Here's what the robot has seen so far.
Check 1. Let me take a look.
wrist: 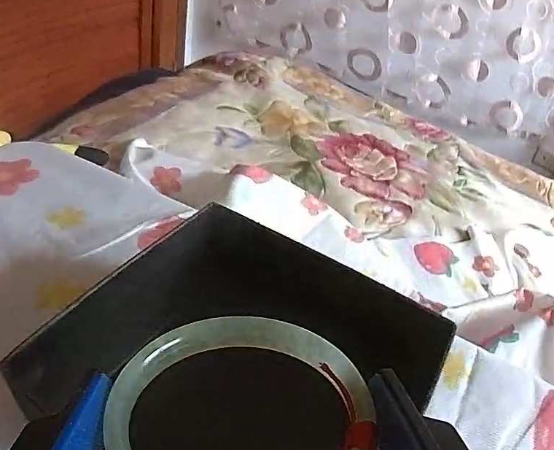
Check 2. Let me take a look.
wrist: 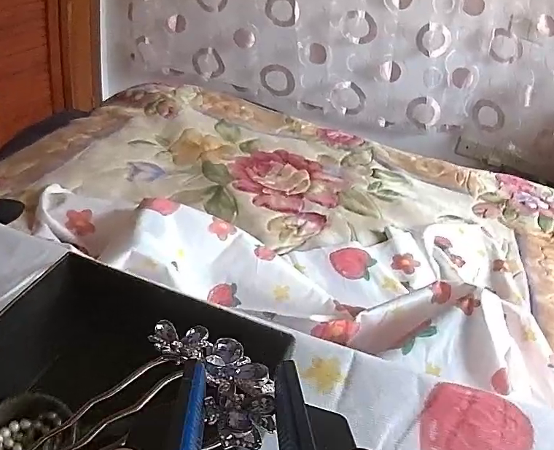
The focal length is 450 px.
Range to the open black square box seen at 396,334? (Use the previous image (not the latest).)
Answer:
18.3 centimetres
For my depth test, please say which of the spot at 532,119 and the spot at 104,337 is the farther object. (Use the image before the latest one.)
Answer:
The spot at 532,119
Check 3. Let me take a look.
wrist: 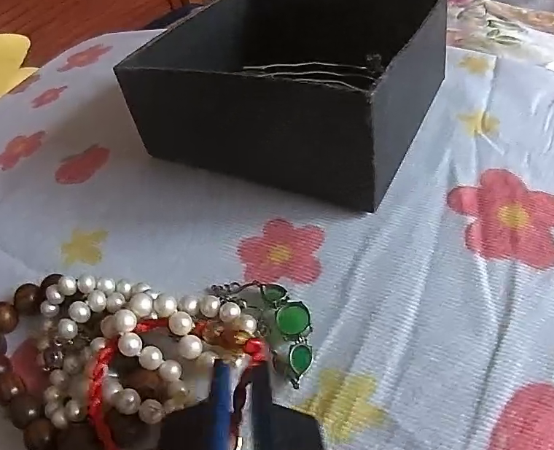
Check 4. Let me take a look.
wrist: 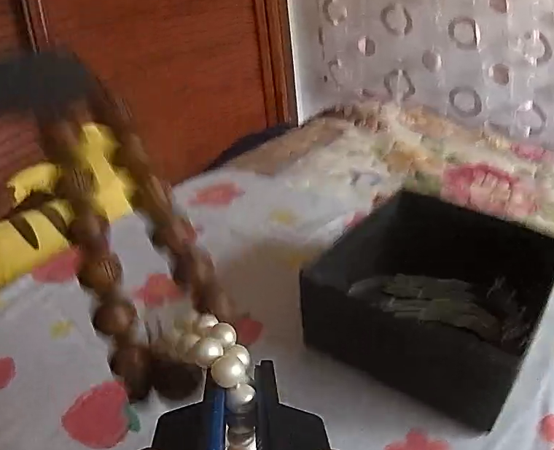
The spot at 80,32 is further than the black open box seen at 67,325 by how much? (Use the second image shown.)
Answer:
157.3 centimetres
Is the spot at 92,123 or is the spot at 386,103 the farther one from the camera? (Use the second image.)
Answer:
The spot at 386,103
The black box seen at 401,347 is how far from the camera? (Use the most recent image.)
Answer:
22.2 centimetres
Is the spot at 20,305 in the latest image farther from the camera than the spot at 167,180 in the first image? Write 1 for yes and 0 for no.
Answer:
0
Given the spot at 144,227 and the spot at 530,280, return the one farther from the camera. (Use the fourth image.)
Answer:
The spot at 144,227
